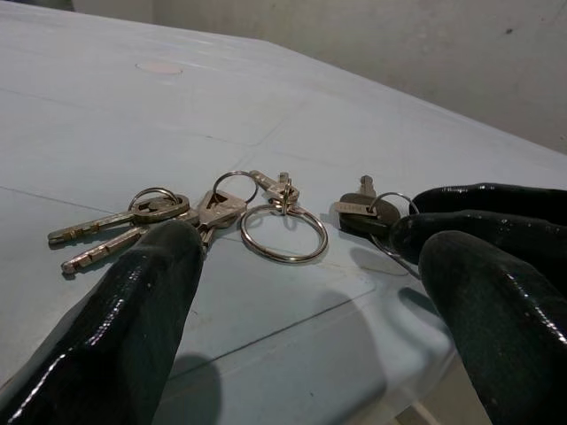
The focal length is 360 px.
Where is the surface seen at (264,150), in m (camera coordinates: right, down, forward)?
(-0.016, -0.040, 0.245)

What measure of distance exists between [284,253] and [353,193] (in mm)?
66

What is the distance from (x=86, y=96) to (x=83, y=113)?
0.138ft

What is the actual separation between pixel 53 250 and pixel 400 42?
2.711 feet

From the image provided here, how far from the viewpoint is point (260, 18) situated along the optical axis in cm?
103.6

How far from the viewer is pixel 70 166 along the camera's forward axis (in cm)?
17.7

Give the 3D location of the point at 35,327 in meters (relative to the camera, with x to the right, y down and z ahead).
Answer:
(-0.071, 0.033, 0.100)

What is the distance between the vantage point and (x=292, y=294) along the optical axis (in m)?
0.13

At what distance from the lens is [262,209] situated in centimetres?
17.6

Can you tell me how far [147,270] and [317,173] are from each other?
0.17 meters

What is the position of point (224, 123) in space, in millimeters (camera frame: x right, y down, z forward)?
(-50, -66, 279)

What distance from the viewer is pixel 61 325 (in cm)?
6.1

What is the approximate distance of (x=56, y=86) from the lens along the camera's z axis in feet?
0.90

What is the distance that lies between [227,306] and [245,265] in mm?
24

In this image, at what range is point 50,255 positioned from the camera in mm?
124

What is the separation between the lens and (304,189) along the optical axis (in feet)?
0.68

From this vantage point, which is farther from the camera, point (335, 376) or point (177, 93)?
point (177, 93)

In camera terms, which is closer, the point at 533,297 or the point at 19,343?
the point at 533,297

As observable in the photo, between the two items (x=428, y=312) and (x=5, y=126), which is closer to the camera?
(x=428, y=312)

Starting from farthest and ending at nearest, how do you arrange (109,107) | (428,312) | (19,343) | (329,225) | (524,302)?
1. (109,107)
2. (329,225)
3. (428,312)
4. (19,343)
5. (524,302)

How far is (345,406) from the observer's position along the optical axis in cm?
10.0

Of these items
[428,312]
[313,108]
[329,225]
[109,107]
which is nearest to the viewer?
[428,312]
